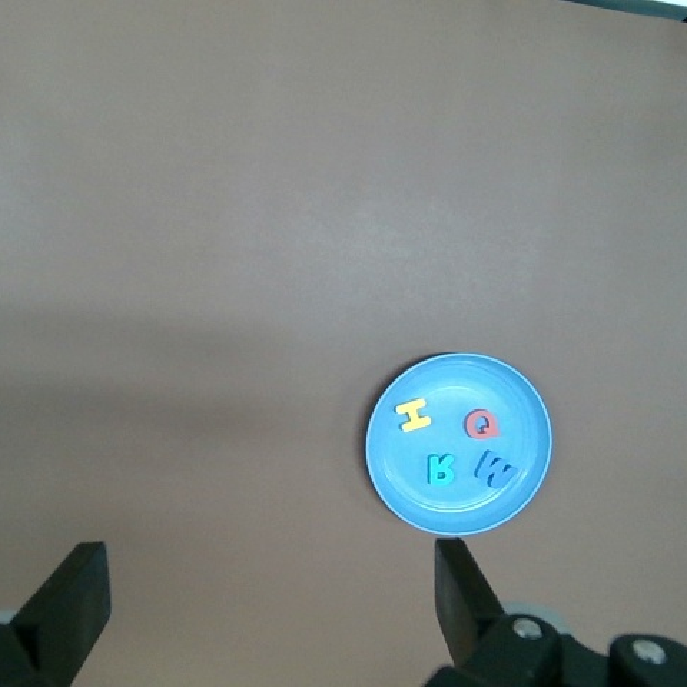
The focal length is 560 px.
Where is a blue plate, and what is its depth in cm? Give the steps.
Position in the image: (460, 428)
Endpoints: (367, 445), (551, 445)
Apparent span = 551 - 367 = 184 px
Real span ≈ 19.6 cm
Distance = focal length × real span / apparent span = 560 × 19.6 / 184 = 59.7 cm
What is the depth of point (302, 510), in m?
0.607
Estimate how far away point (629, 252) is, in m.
0.584
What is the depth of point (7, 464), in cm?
59.3
